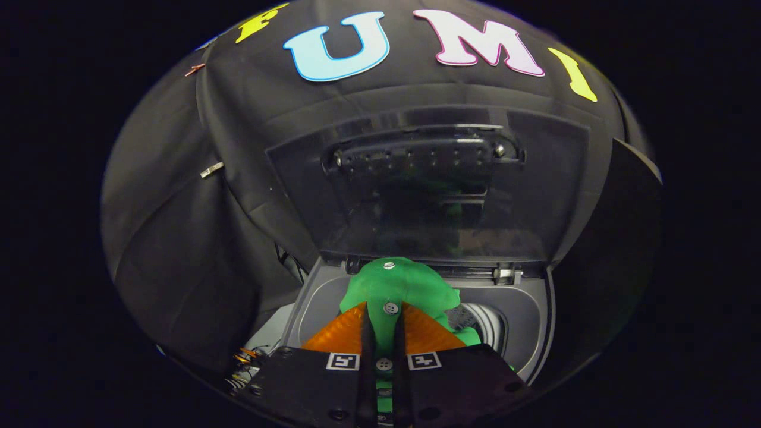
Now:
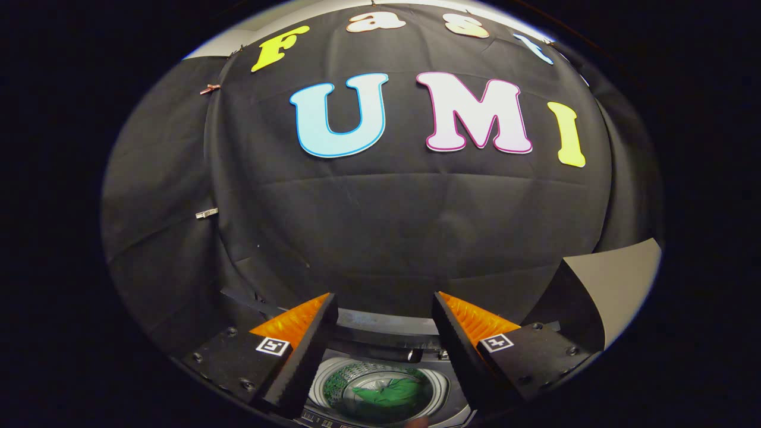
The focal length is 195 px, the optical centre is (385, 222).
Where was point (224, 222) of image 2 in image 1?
[232, 174]
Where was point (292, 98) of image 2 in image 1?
[286, 45]
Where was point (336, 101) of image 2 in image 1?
[333, 37]
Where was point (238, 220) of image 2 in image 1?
[246, 168]
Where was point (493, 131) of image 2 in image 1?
[502, 54]
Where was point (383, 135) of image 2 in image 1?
[389, 54]
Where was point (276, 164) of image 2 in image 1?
[278, 100]
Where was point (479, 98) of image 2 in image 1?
[481, 30]
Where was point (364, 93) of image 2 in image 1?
[361, 27]
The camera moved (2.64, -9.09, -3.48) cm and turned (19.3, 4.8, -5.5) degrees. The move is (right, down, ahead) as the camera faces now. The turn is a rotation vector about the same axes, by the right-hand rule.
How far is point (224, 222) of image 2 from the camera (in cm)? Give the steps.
In image 1: (232, 174)
Lens distortion: too large to triangulate
Depth by eye ≈ 63.0 cm
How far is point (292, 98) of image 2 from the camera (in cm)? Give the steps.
In image 1: (286, 45)
Lens distortion: too large to triangulate
Depth by eye ≈ 48.1 cm
